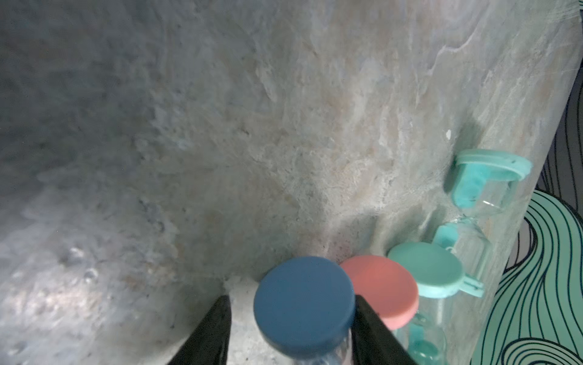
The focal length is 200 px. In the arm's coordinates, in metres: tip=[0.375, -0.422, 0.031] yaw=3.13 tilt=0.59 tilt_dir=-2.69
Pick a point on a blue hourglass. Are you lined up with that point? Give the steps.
Blue hourglass: at (304, 303)
Where the gripper would land: (287, 302)
Gap right in the image ≈ -0.001 m
Gap up in the image ≈ 0.010 m
Image right, in the arm's axes = (cos(yaw), sin(yaw)) = (cos(3.13), sin(3.13)) = (-1.000, 0.012)
Image up, in the arm's axes = (-sin(yaw), cos(yaw)) = (-0.012, -1.000)
Move = gap right × image right + gap up × image up = -0.001 × (-1.000, 0.012) + 0.010 × (-0.012, -1.000) = (0.001, -0.010) m
New position = tip + move = (0.375, -0.422) + (0.001, -0.010) = (0.376, -0.432) m
Length of the move = √(0.001² + (-0.010)²) = 0.010 m
Lined up (within 0.02 m)? 0.010 < 0.02, so yes
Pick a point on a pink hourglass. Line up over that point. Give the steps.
Pink hourglass: at (383, 285)
Where the gripper would land: (287, 302)
Gap right in the image ≈ 0.053 m
Gap up in the image ≈ -0.004 m
Image right, in the arm's axes = (cos(yaw), sin(yaw)) = (cos(3.13), sin(3.13)) = (-1.000, 0.012)
Image up, in the arm's axes = (-sin(yaw), cos(yaw)) = (-0.012, -1.000)
Move = gap right × image right + gap up × image up = 0.053 × (-1.000, 0.012) + (-0.004) × (-0.012, -1.000) = (-0.053, 0.005) m
New position = tip + move = (0.375, -0.422) + (-0.053, 0.005) = (0.322, -0.417) m
Length of the move = √((-0.053)² + 0.005²) = 0.053 m
Lined up before moving (within 0.02 m)? 0.053 ≥ 0.02, so no
